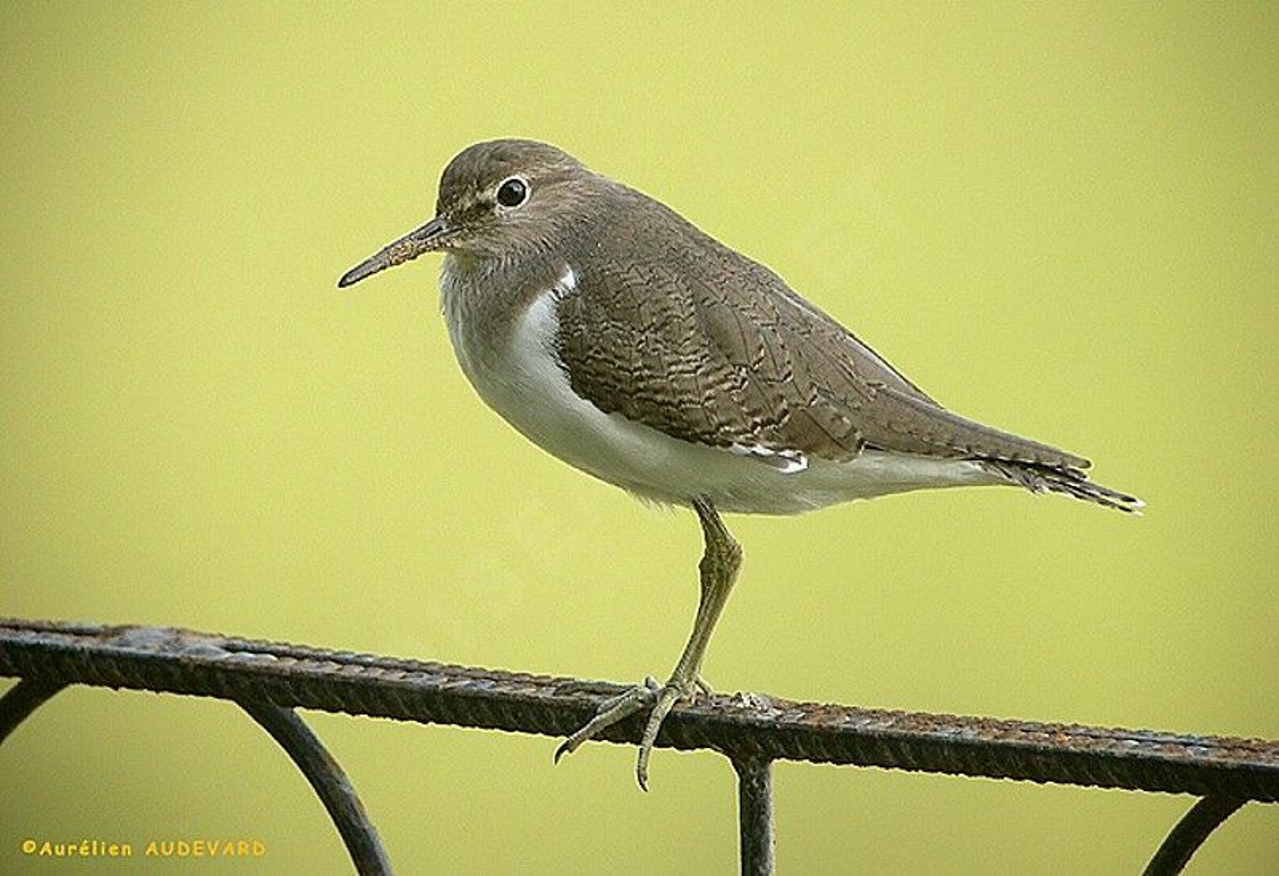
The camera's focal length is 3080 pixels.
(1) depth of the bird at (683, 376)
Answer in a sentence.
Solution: Judging by eye, the bird at (683, 376) is 61.9 cm from the camera.
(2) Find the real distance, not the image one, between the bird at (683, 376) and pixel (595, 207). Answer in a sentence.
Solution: The 3D distance between the bird at (683, 376) and pixel (595, 207) comes to 4.9 cm.
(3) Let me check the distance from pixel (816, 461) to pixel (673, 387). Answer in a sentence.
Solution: The vector from pixel (816, 461) to pixel (673, 387) has a length of 3.4 cm.
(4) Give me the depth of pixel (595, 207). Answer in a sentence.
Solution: The range from the camera to pixel (595, 207) is 64.7 cm.
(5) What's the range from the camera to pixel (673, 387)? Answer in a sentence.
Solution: The camera sees pixel (673, 387) at a depth of 61.7 cm.
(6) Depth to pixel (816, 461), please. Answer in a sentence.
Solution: The depth of pixel (816, 461) is 62.7 cm.
